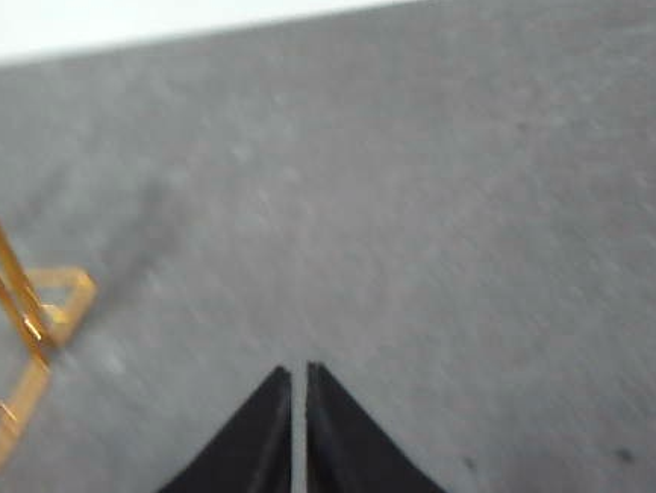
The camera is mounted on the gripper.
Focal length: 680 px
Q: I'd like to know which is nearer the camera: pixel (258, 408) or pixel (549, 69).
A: Pixel (258, 408) is nearer.
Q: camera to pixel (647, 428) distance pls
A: Its depth is about 25.2 centimetres.
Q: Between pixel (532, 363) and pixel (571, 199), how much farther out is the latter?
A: About 8.6 centimetres.
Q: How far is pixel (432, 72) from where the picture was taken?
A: Approximately 53.6 centimetres.
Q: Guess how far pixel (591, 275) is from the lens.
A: The camera is 32.0 centimetres from pixel (591, 275).
